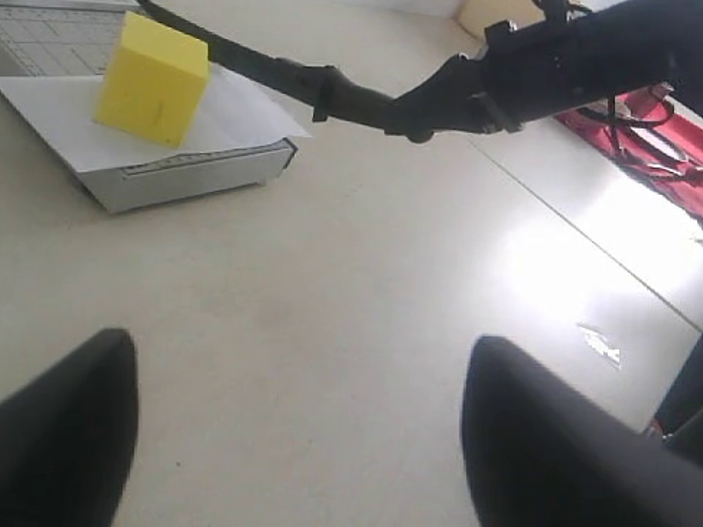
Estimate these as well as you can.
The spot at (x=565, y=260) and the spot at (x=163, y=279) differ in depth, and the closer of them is the spot at (x=163, y=279).
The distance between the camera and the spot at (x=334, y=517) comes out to 37.6 cm.
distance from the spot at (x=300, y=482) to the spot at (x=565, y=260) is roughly 48.3 cm
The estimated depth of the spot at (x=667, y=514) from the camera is 7.0 cm.
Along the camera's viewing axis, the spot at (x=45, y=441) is 7.9 cm out.
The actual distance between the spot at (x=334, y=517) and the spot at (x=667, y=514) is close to 32.7 cm.
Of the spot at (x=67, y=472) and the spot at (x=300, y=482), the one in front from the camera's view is the spot at (x=67, y=472).
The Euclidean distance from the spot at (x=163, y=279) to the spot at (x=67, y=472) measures 36.2 cm.
